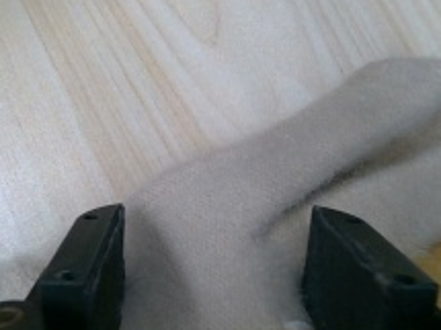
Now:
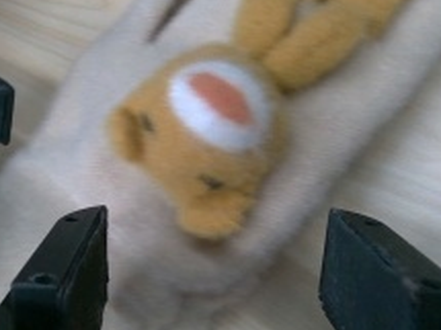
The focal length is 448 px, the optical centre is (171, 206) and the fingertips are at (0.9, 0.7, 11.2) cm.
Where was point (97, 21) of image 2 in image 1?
[197, 63]
